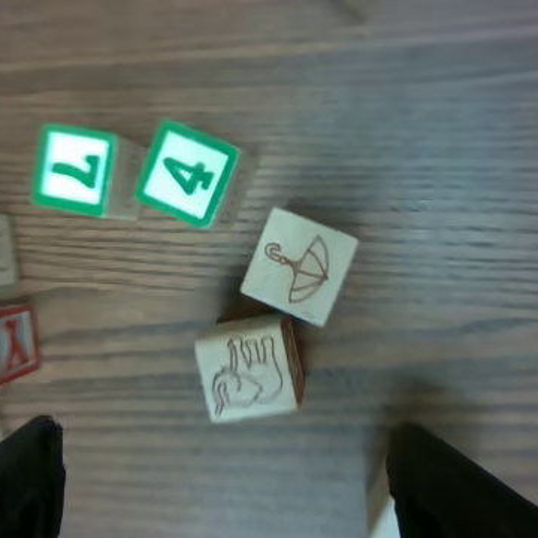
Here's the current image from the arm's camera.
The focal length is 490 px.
the umbrella cube near 301,265 ahead of fingertips along the gripper's pointing direction: 69 millimetres
up/down move to align with the umbrella cube near 301,265 (tool frame): 7 millimetres up
the animal-picture cube near 250,375 distance along gripper axis: 59 millimetres
the animal-picture cube near 250,375 offset from gripper (L/R): 4 millimetres to the right
the umbrella cube near 301,265 lateral position vs fingertips: 20 millimetres to the right
